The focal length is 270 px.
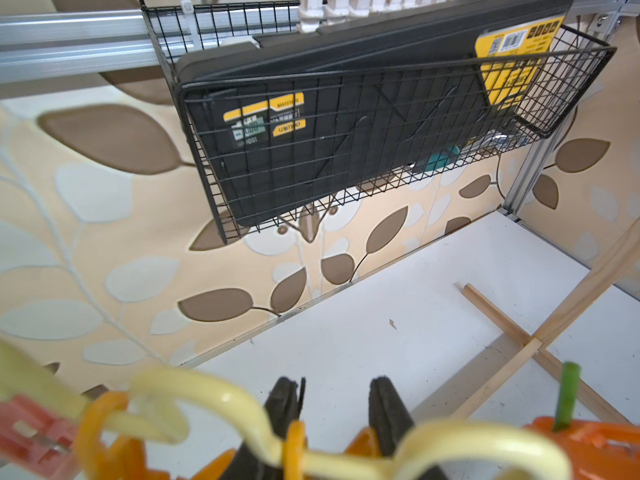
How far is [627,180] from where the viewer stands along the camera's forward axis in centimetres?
50.9

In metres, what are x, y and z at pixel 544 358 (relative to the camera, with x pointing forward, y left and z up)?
(0.406, -0.357, -0.177)

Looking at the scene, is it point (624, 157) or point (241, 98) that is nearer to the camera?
point (241, 98)

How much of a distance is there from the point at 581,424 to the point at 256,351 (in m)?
0.437

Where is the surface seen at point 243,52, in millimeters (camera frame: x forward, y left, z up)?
(117, 33, 76)

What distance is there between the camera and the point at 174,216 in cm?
32.1

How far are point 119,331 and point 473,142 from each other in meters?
0.474

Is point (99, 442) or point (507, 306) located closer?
point (99, 442)

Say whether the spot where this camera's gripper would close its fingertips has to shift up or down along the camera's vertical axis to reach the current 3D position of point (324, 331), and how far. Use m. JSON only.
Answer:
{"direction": "down", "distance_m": 0.103}

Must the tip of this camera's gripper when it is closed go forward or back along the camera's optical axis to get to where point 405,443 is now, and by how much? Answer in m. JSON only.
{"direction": "back", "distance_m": 0.033}

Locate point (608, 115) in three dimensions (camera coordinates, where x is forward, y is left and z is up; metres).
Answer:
(0.504, -0.582, 0.234)

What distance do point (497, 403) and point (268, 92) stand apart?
0.484 metres

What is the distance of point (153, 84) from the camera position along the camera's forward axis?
0.804 feet

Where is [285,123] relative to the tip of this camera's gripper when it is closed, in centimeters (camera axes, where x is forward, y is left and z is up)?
(4.0, 2.3, 10.5)

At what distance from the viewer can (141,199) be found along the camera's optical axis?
295 mm

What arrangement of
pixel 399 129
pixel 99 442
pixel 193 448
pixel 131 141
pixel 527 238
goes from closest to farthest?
pixel 99 442
pixel 399 129
pixel 131 141
pixel 193 448
pixel 527 238

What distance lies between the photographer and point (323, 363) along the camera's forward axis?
442mm

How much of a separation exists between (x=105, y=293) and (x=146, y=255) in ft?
0.215

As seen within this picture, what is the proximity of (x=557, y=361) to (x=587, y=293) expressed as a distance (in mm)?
145

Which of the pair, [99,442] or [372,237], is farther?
[372,237]

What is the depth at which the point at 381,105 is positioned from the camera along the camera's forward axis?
0.154m

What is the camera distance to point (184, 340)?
443 millimetres

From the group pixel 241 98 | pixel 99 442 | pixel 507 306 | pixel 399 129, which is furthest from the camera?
pixel 507 306

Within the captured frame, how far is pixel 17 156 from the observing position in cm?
23.4

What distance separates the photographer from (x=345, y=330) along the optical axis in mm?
477

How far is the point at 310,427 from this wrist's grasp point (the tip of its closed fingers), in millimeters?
348

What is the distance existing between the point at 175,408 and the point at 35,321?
0.381m
